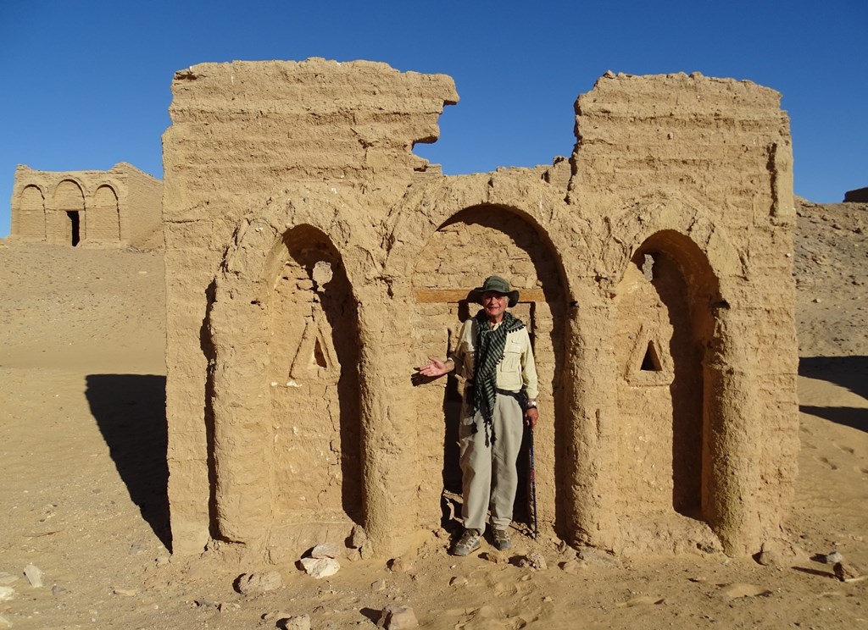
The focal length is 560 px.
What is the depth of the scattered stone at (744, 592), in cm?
395.1
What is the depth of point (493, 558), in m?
4.344
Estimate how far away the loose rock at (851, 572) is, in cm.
416.4
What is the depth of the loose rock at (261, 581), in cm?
409.0
